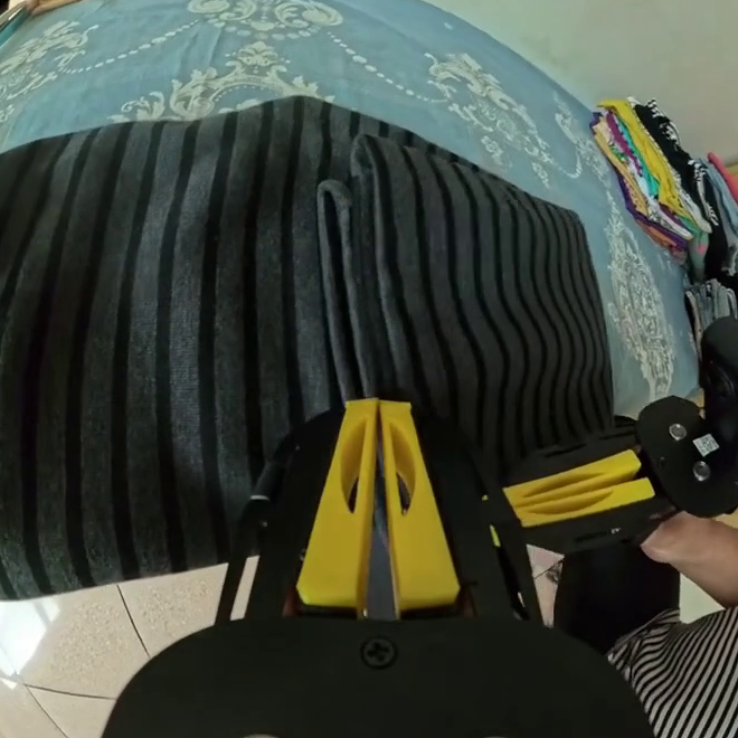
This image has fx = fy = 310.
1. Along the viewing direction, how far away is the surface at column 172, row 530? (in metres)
0.202
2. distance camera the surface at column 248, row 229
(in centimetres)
28.8
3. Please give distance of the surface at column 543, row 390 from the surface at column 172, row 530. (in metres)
0.453
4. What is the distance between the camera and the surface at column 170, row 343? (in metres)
0.239
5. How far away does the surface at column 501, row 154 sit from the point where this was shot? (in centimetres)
57.7
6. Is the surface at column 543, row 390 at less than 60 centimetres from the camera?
yes
